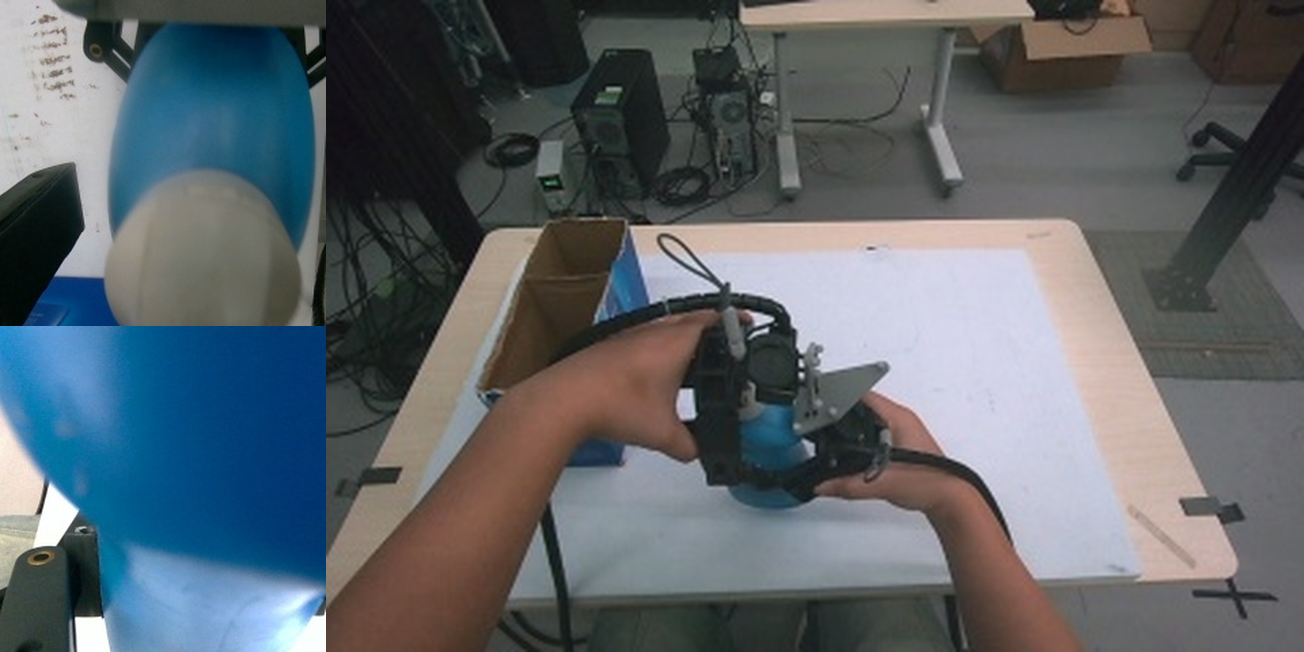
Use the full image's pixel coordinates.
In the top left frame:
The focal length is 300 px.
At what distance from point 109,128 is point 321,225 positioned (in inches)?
12.10

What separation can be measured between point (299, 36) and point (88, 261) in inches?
11.74

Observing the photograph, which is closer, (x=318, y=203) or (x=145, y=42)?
(x=145, y=42)

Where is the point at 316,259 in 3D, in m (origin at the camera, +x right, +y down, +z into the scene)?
(0.151, 0.096, 0.275)

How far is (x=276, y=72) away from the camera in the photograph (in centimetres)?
8.5

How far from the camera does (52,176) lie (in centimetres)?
8.4

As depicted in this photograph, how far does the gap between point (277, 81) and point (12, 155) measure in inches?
11.39

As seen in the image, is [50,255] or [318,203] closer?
[50,255]

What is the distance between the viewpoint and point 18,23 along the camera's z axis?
0.272 metres

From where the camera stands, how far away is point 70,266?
332mm

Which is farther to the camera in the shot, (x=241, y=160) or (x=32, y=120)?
(x=32, y=120)

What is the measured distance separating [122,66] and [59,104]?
6.64 inches

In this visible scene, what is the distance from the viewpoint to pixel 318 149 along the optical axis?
246mm

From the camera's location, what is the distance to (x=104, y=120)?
0.918 ft

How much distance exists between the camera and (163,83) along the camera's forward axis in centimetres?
8.7

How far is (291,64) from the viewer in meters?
0.090

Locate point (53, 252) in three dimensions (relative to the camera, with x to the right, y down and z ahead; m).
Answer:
(-0.029, 0.024, 0.082)

